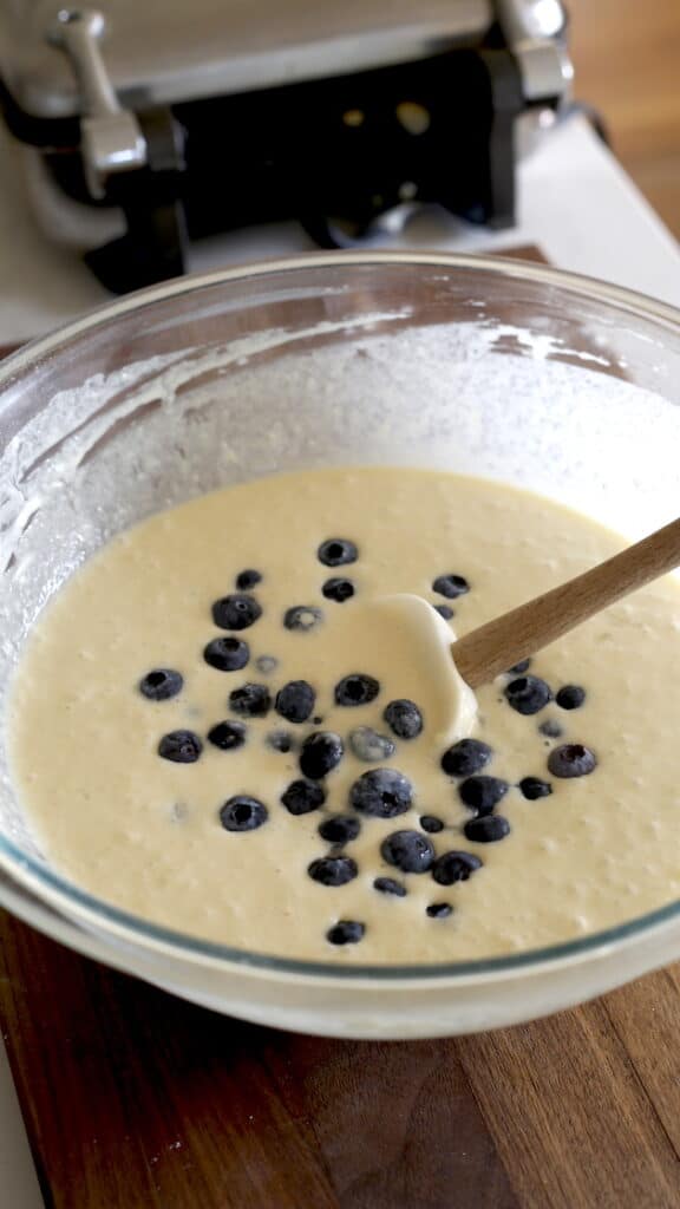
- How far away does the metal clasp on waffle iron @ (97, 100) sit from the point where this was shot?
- Approx. 104.7 cm.
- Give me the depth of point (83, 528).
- Approx. 96.1 cm.
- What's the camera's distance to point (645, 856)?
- Approx. 84.3 cm.
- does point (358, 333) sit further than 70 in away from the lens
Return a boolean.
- False
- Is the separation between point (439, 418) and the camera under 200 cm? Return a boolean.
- True
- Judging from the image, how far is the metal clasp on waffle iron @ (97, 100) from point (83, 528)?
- Approx. 22.2 cm.
